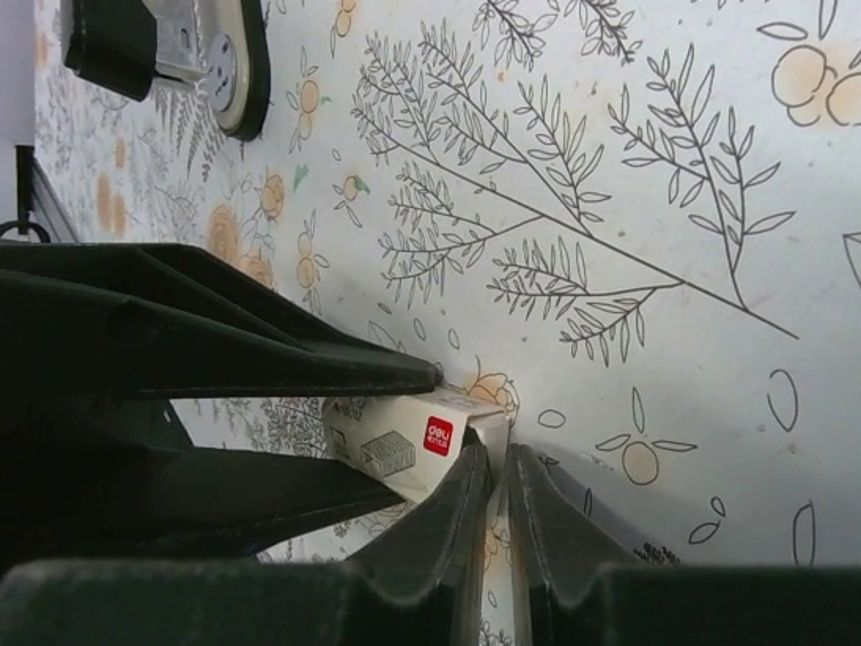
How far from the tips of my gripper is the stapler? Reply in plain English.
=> 19.1 centimeters, roughly.
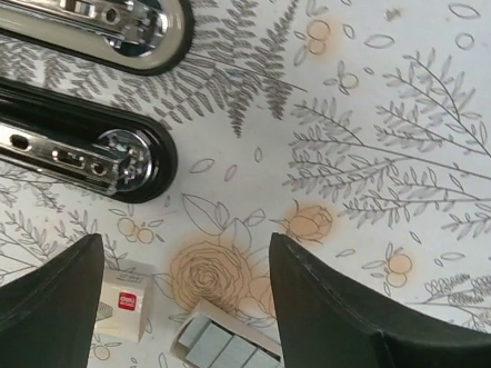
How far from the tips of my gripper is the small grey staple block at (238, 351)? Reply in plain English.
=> 8.8 centimeters, roughly.
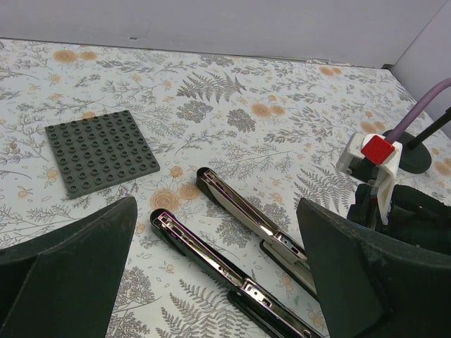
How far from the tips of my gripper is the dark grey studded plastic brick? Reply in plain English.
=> 30.6 centimeters, roughly.
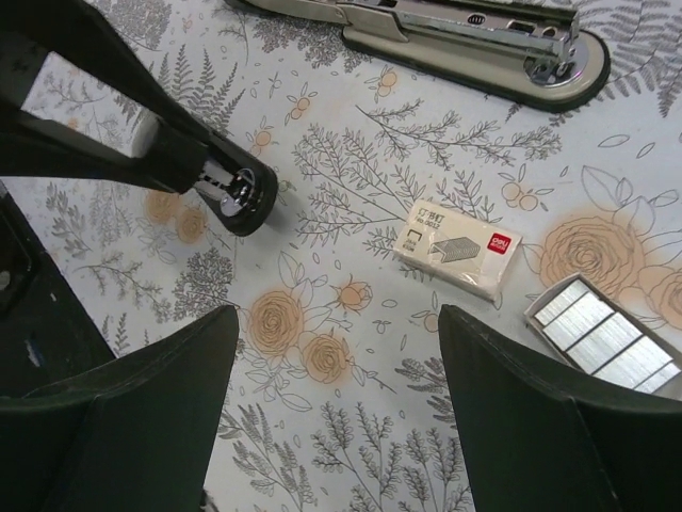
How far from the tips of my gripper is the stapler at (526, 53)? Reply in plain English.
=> 15.5 centimeters, roughly.
